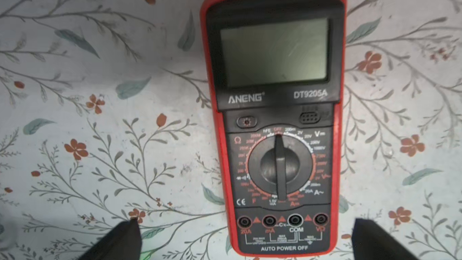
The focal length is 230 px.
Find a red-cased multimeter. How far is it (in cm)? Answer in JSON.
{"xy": [274, 30], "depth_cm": 13.4}
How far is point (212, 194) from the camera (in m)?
0.204
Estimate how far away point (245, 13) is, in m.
0.132
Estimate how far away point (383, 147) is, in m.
0.181
